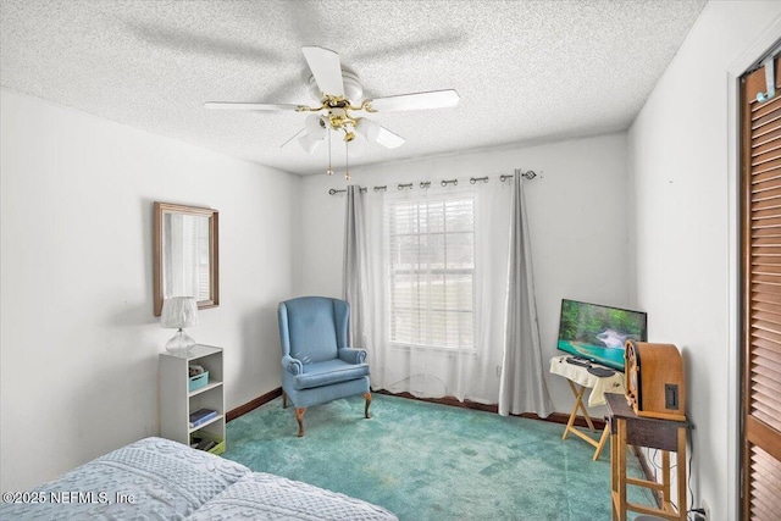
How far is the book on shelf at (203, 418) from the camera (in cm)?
272.7
